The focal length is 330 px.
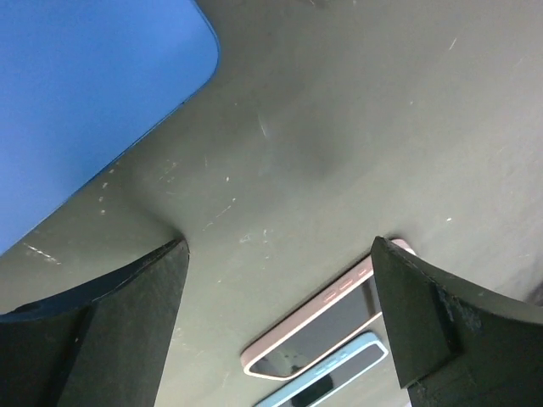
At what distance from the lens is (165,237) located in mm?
145

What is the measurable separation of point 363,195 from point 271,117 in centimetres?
8.1

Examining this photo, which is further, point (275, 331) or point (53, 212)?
point (275, 331)

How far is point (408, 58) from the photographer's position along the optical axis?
0.137m

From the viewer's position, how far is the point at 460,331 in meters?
0.075

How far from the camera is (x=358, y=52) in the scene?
0.125 meters

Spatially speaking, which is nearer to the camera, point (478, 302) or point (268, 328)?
point (478, 302)

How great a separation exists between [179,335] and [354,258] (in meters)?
0.122

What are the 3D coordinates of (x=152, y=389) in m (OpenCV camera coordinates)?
(-0.042, 0.063, 0.111)

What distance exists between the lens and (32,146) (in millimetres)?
95

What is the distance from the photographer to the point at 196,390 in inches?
10.05

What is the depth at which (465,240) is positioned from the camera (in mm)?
285

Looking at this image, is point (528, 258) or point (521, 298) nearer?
point (528, 258)

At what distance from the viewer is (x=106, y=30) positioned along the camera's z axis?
8.4 cm

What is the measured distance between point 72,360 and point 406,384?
0.098 m

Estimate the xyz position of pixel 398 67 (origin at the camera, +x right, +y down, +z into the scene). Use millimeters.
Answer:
(51, -57, 137)

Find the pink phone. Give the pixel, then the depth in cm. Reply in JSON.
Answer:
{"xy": [322, 326], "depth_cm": 24.8}

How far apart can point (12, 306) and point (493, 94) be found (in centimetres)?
24.9
